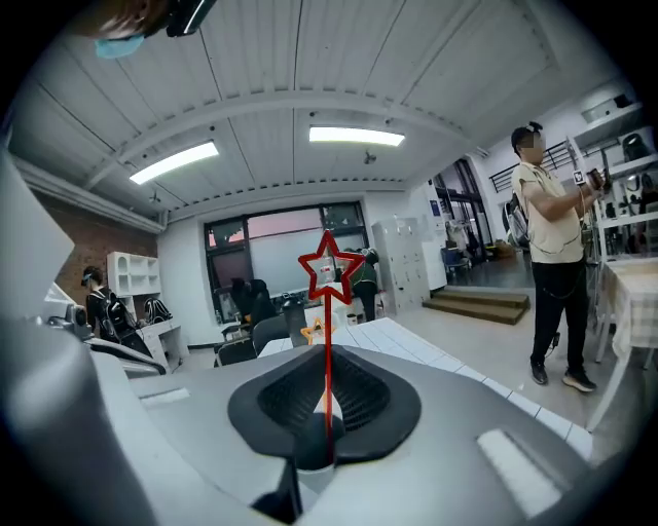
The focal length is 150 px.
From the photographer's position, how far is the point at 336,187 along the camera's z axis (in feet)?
9.771

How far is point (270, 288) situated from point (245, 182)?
2058 millimetres

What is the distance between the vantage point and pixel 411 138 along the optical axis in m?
1.862

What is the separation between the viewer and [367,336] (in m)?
0.584

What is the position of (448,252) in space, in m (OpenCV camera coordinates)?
(2.691, -0.339, 2.991)

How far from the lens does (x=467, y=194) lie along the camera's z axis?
364.4 cm

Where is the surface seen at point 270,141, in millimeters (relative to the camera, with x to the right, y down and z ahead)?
(-764, -1659, 1647)

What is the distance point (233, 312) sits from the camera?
9.442 ft

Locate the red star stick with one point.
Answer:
(329, 345)

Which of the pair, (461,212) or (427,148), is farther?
(461,212)

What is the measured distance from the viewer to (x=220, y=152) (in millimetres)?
1540

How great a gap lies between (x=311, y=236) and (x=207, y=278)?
2.299 meters

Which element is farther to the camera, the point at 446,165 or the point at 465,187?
the point at 465,187

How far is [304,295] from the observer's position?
3.114 meters

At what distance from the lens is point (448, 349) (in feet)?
4.329

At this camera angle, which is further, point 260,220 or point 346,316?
point 260,220

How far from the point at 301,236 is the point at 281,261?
2.188 ft

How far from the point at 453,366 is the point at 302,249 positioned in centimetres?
308.5
